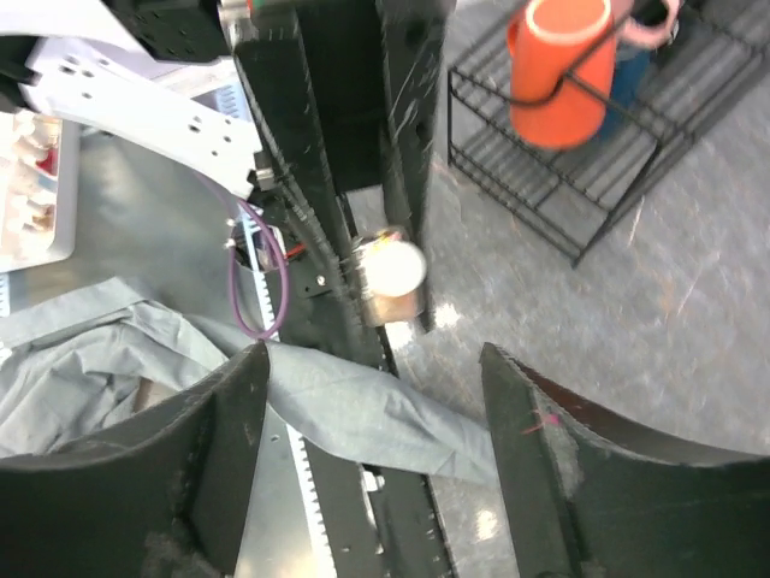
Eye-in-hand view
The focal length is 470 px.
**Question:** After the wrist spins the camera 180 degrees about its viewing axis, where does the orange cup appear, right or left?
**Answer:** left

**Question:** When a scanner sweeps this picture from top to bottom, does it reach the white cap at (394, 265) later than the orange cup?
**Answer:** yes

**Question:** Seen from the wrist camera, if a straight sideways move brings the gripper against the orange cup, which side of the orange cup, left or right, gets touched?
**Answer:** left

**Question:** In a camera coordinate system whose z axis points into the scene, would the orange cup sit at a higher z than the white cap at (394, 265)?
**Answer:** yes

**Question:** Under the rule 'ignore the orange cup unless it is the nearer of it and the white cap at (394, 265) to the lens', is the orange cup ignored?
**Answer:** yes

